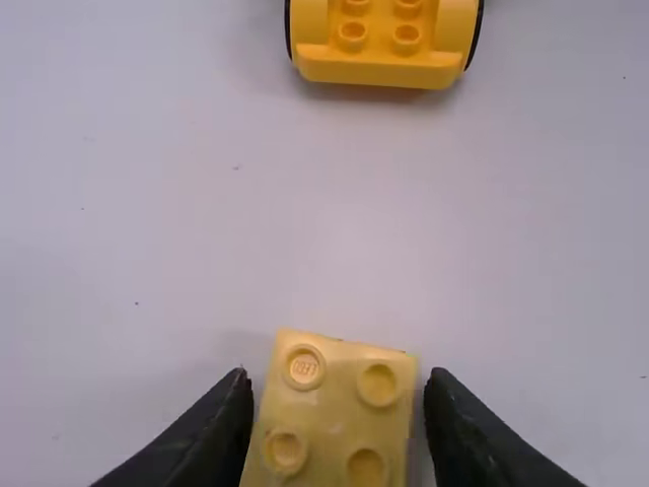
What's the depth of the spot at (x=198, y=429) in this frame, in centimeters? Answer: 6.4 cm
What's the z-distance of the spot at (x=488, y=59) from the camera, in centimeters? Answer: 14.2 cm
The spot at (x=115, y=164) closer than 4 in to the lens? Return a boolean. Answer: false
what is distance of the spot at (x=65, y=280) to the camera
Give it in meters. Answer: 0.116 m
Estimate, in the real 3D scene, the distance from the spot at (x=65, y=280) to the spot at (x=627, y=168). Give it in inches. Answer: 6.9 in
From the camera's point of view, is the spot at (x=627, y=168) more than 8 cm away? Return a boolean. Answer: true
